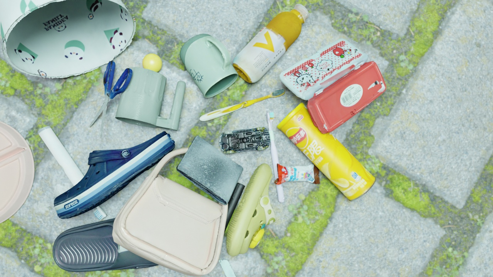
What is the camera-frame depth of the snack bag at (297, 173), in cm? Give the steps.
Edges: (274, 181), (319, 181)
Real size across the view: about 9.2 cm
Apparent size = 319 - 274 = 45 px
Focal length: about 350 px
Distance = focal length * real size / apparent size = 350 * 9.2 / 45 = 71.6 cm
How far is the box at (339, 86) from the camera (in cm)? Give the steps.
Edges: (310, 116), (377, 65)
Real size across the view: about 16.8 cm
Apparent size = sqrt((377 - 310)^2 + (116 - 65)^2) = 84 px
Distance = focal length * real size / apparent size = 350 * 16.8 / 84 = 70.0 cm
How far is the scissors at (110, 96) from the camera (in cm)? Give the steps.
Edges: (122, 73), (101, 137)
Real size across the view: about 13.5 cm
Apparent size = sqrt((122 - 101)^2 + (137 - 73)^2) = 67 px
Distance = focal length * real size / apparent size = 350 * 13.5 / 67 = 70.5 cm
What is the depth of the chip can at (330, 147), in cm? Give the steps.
Edges: (288, 113), (366, 192)
Real size across the view: about 22.2 cm
Apparent size = sqrt((366 - 288)^2 + (192 - 113)^2) = 111 px
Distance = focal length * real size / apparent size = 350 * 22.2 / 111 = 70.0 cm
